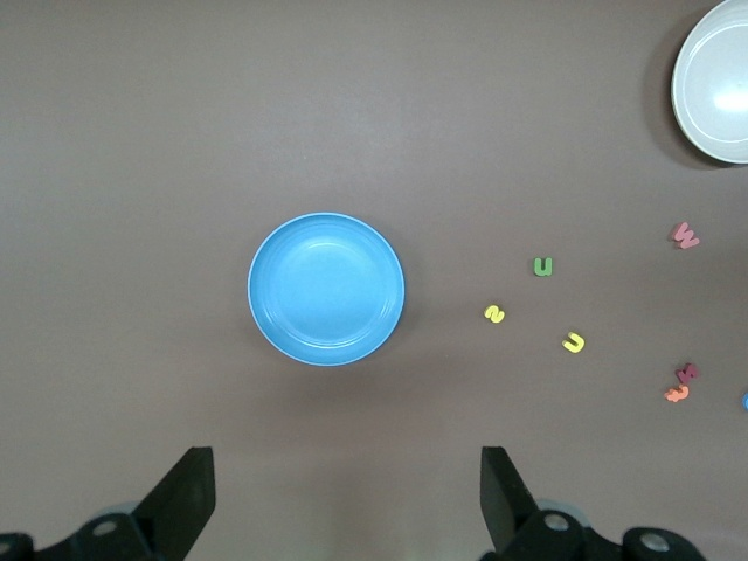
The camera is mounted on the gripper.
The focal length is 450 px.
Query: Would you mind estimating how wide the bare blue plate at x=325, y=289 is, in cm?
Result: 19.9
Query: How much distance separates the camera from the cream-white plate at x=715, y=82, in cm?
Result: 56.0
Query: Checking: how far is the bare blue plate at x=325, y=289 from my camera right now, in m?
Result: 0.593
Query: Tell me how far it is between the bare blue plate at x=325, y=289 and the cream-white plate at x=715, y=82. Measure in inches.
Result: 21.8
